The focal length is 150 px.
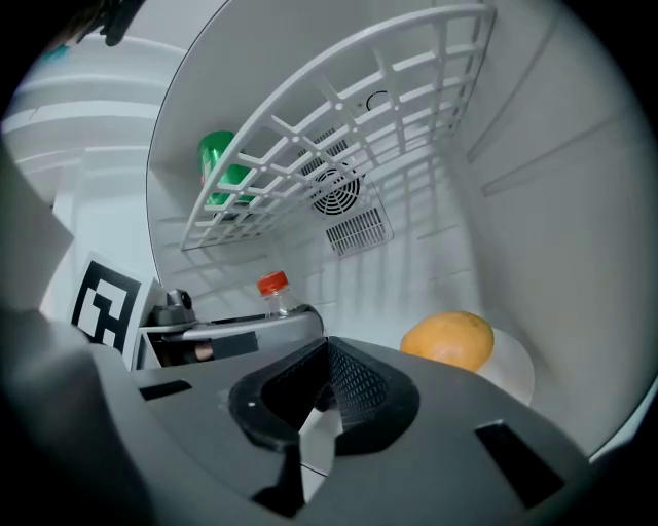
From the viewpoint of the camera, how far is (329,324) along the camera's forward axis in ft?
0.948

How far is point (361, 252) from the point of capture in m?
0.233

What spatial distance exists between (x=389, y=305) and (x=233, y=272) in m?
0.255

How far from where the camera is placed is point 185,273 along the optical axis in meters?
0.169

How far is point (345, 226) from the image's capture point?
0.235m

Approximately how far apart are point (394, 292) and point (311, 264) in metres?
0.149

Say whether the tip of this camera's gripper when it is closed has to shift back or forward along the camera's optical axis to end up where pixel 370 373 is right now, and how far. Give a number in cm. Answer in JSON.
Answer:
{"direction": "back", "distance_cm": 4.3}

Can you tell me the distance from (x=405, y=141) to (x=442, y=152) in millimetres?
71

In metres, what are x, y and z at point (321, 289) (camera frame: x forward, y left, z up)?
(0.280, 0.014, -0.049)

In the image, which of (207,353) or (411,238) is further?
(411,238)

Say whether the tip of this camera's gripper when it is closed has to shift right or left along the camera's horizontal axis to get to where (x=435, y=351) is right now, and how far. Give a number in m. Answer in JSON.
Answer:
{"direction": "right", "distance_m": 0.090}

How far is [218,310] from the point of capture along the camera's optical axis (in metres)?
0.195

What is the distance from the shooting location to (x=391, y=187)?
19.2 cm

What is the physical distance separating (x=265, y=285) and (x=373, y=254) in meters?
0.156

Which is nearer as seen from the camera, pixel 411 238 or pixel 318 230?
pixel 411 238

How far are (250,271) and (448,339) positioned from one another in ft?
0.941

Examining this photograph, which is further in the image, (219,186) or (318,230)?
(318,230)

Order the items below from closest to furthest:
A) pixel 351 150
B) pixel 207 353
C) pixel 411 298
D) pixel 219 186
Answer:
pixel 207 353 < pixel 219 186 < pixel 351 150 < pixel 411 298

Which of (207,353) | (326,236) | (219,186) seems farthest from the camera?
(326,236)

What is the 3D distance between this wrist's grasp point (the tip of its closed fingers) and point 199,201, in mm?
150

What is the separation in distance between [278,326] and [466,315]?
15.7cm

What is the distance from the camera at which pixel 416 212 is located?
0.605 ft

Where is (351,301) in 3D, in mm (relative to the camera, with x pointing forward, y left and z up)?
(258, -37, -67)

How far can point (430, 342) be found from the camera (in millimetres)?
105

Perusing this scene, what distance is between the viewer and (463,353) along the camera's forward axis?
0.283 feet

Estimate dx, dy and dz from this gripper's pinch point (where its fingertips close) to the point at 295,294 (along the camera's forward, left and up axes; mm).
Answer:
(205, 62, -13)

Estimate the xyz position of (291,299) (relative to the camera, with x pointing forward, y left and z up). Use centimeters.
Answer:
(14.3, 3.6, -3.5)
